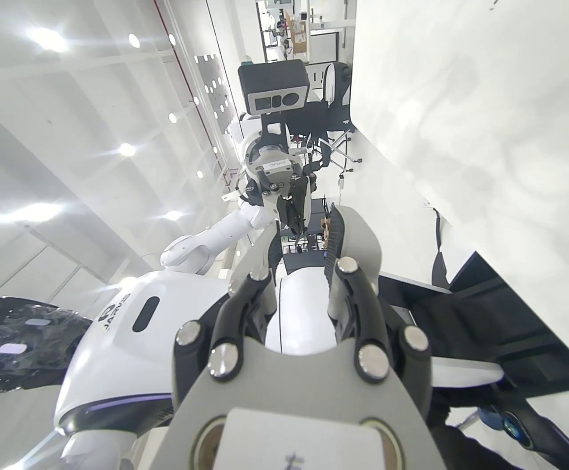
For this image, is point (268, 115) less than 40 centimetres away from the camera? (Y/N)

Y

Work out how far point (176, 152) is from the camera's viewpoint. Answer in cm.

It's about 534.0 centimetres away.

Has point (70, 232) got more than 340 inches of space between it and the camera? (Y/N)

N

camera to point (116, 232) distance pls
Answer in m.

Depth: 3.883 metres.

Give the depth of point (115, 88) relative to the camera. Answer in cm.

Point (115, 88) sits about 404.8 centimetres away.

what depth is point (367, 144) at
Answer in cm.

About 233.7 centimetres from the camera.

